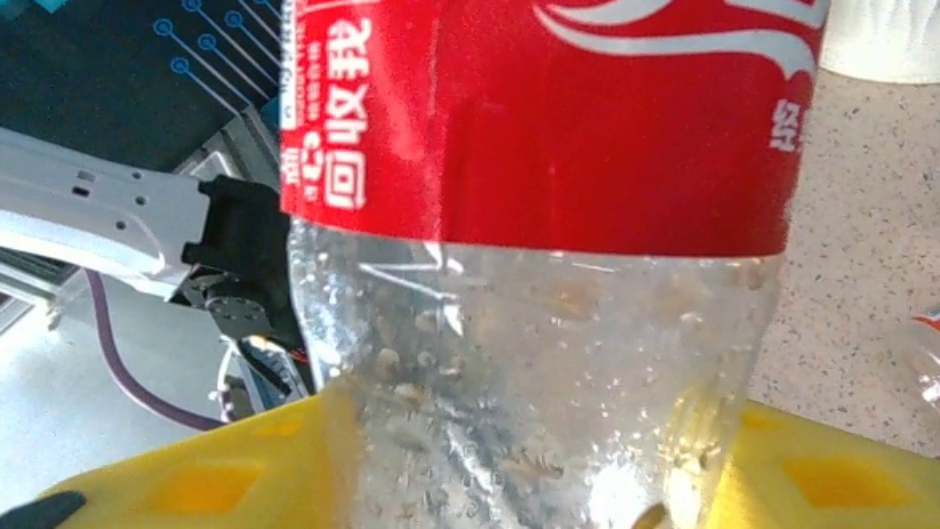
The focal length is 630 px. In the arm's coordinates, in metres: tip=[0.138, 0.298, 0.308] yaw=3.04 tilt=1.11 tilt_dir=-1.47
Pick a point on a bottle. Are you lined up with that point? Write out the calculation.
Bottle: at (536, 187)
Where the gripper would land if lowered straight down: (513, 425)
Gap right in the image ≈ 0.020 m
Gap up in the image ≈ 0.010 m
Image right, in the arm's axes = (cos(yaw), sin(yaw)) = (cos(3.04), sin(3.04)) = (-0.995, 0.101)
Image up, in the arm's axes = (-sin(yaw), cos(yaw)) = (-0.101, -0.995)
Move = gap right · image right + gap up · image up = 0.020 · (-0.995, 0.101) + 0.010 · (-0.101, -0.995) = (-0.021, -0.008) m
New position = tip + move = (0.138, 0.298) + (-0.021, -0.008) = (0.117, 0.290) m
Distance to move = √((-0.021)² + (-0.008)²) = 0.022 m
Lined up (within 0.02 m)? 0.022 ≥ 0.02, so no
